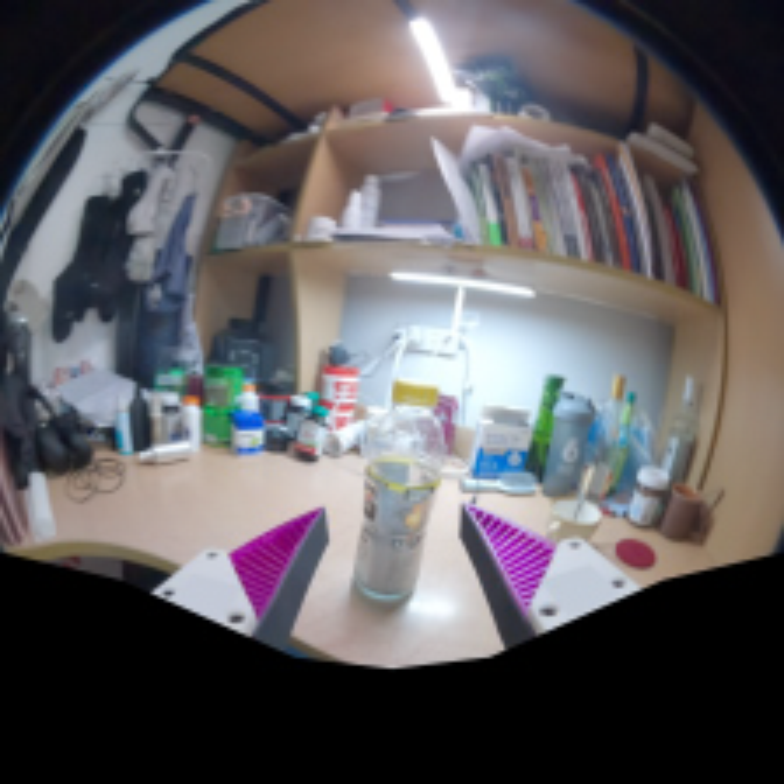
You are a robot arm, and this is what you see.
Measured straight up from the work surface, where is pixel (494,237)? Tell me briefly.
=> Its height is 52.0cm.
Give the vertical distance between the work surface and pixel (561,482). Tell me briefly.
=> It's 4.2cm up.
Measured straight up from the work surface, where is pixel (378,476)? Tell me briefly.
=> Its height is 15.4cm.
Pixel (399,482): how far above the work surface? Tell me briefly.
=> It's 15.3cm up.
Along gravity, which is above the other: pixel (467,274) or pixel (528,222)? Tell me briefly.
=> It's pixel (528,222).
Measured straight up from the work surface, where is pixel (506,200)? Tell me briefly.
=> It's 60.4cm up.
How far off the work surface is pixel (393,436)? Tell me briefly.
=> It's 19.1cm up.
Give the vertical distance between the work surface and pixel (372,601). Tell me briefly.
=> Its height is 0.0cm.
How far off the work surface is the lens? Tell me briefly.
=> The camera is at 26.4cm.
